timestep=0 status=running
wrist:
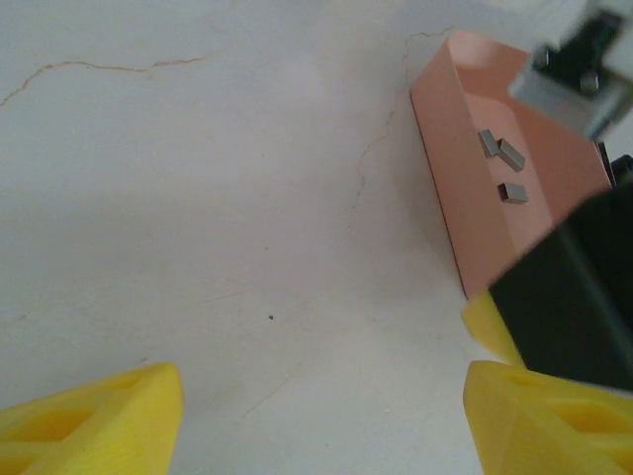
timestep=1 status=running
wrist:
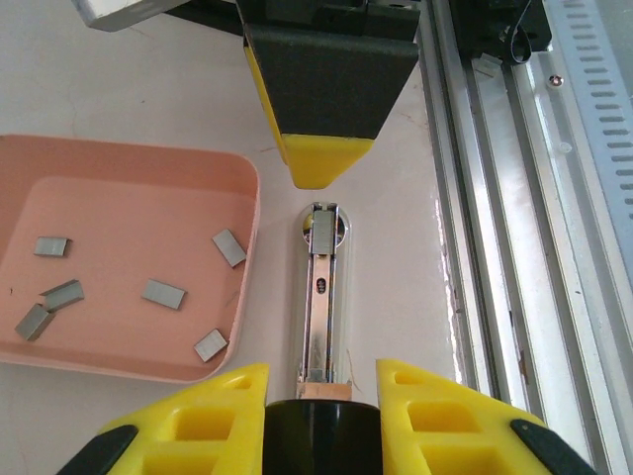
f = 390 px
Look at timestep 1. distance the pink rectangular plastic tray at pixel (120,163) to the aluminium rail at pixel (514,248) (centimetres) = 26.4
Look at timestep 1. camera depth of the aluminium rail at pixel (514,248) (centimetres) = 25.4
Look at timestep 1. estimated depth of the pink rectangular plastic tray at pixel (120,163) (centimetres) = 25.2
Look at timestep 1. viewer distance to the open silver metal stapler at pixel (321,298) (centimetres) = 23.9
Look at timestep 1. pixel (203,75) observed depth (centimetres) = 30.2
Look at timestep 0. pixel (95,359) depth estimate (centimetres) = 13.8
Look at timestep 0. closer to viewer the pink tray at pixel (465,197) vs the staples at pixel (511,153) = pink tray
